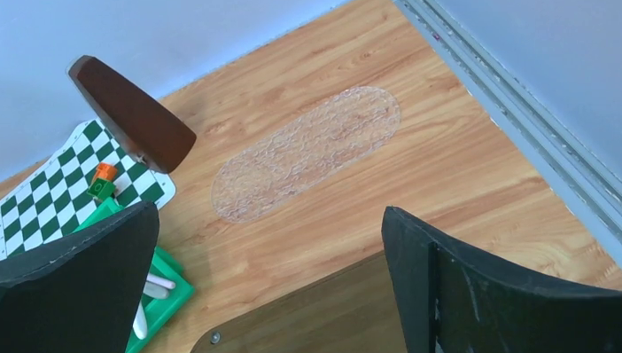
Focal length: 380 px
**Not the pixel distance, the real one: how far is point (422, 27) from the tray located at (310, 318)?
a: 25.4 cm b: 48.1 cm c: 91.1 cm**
b

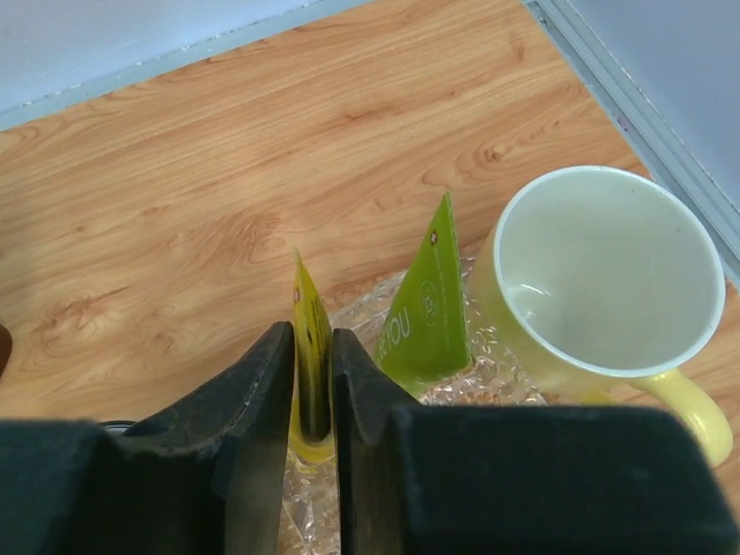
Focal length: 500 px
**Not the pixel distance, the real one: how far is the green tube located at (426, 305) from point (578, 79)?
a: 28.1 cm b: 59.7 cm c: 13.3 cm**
a

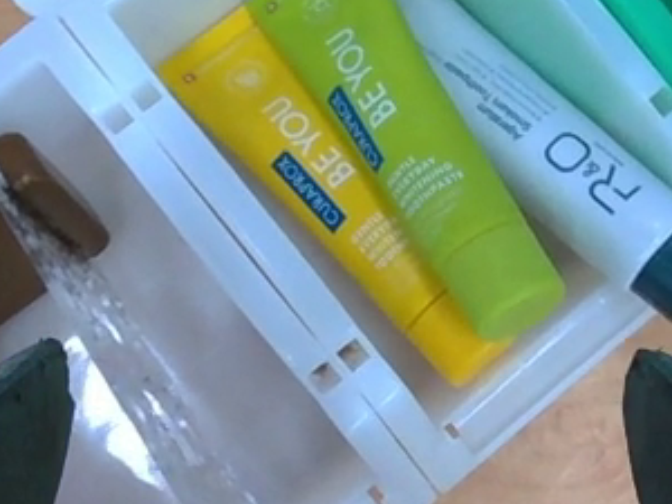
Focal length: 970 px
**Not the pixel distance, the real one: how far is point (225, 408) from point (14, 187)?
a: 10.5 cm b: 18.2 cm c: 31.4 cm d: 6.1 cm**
a

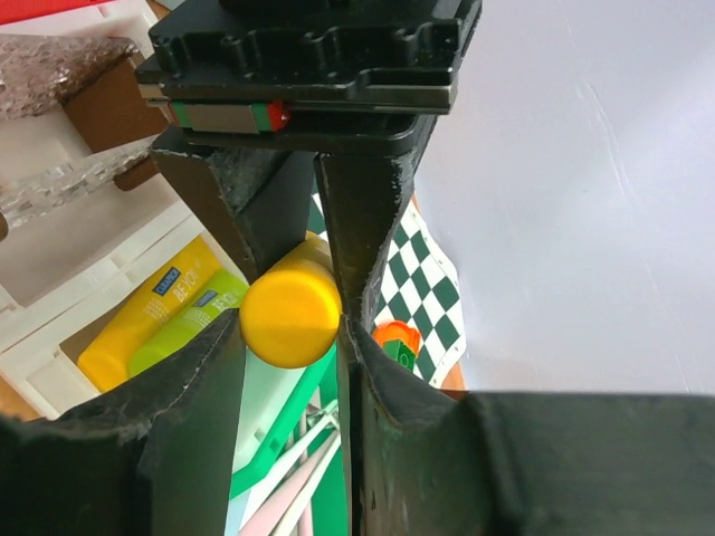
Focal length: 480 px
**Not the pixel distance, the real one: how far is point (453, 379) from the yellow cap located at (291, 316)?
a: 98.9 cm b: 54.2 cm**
b

